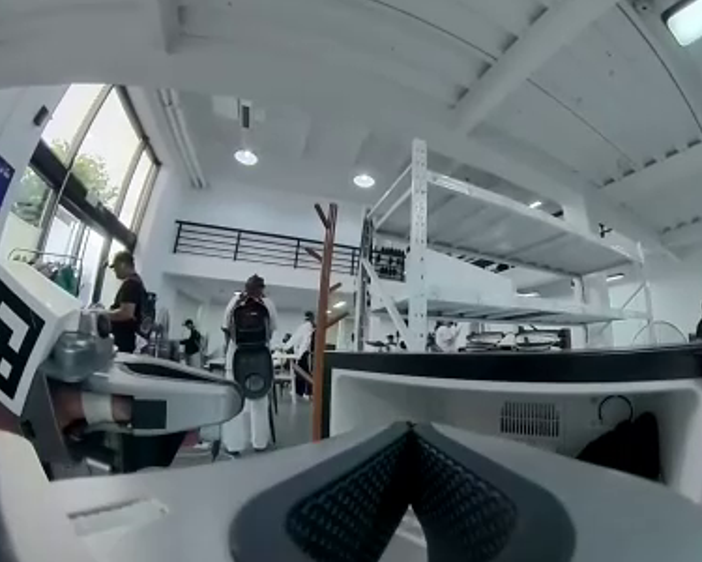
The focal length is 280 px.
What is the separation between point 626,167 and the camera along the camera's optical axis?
5.875 feet

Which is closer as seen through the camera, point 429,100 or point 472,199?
point 472,199

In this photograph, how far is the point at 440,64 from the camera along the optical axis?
1443mm

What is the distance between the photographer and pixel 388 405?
39.6cm

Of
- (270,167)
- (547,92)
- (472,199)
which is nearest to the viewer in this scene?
(472,199)

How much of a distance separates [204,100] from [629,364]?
5.851 m

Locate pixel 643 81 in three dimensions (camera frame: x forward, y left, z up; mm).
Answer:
(983, -1803, 1364)

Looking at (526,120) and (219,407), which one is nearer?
(219,407)

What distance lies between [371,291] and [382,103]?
1.216 m

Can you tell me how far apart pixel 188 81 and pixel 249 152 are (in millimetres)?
4569

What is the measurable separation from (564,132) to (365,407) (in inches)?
98.71

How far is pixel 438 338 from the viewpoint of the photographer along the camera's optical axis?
408.8 centimetres

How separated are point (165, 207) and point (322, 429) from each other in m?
7.275

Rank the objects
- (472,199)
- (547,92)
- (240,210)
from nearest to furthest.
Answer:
(472,199), (547,92), (240,210)

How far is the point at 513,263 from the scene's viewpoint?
5.705 feet

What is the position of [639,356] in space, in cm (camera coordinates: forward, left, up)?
(12.1, -18.4, -5.1)

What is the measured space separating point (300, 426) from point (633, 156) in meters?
4.471

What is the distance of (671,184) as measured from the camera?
1.672 meters

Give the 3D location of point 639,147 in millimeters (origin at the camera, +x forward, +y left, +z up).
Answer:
(1498, -2398, 1211)

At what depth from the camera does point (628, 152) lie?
1.616 metres

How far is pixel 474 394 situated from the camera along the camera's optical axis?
1.321 feet

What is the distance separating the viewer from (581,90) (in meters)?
1.275

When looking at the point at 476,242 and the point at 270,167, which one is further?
the point at 270,167
